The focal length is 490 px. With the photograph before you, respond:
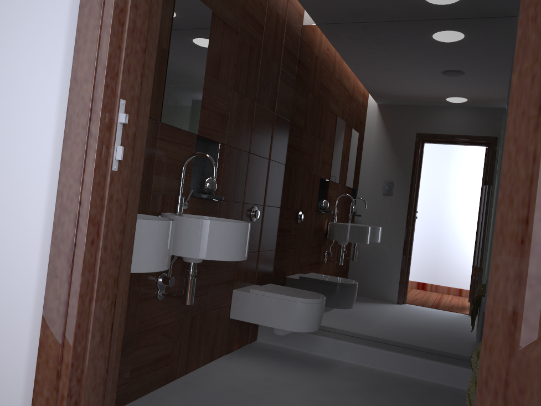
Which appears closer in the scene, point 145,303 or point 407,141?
point 145,303

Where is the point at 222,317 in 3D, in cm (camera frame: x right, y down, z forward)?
(-29, 69, 297)

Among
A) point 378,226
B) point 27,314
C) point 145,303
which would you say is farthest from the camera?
point 378,226

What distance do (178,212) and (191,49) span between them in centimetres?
79

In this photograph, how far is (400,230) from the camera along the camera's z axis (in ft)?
10.8

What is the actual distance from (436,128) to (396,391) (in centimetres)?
167

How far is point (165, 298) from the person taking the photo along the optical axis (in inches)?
93.7

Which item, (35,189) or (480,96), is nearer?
(35,189)

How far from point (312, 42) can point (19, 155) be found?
2.90 m

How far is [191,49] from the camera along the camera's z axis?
2355 millimetres

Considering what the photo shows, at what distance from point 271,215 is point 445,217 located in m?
1.17

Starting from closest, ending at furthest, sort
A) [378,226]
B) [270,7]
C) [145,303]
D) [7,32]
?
[7,32], [145,303], [270,7], [378,226]

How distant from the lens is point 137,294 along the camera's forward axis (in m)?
2.18

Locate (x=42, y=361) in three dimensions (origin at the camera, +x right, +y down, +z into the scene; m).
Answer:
(-0.43, 0.30, 0.92)

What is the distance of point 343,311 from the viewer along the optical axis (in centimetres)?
341

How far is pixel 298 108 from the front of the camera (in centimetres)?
362

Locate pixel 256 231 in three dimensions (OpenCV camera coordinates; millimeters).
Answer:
(-93, 189, 3288)

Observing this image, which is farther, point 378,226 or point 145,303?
point 378,226

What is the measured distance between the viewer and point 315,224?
3521mm

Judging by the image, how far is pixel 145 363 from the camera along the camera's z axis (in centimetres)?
229

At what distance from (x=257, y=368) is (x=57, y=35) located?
2.32m

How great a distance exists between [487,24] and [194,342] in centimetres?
267

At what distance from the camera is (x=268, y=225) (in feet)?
11.3
